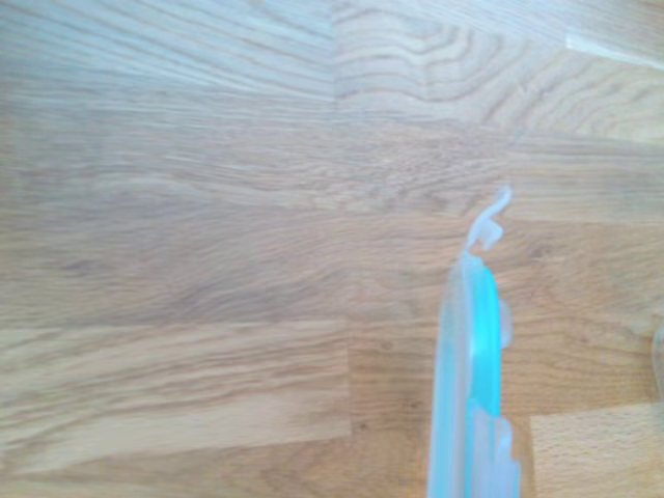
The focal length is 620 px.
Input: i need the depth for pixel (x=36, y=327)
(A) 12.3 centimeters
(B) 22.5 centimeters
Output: B
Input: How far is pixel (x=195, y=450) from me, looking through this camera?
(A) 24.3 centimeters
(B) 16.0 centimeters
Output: A
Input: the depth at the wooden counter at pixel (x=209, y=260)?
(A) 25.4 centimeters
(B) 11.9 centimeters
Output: A
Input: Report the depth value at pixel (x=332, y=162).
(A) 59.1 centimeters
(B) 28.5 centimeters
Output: B
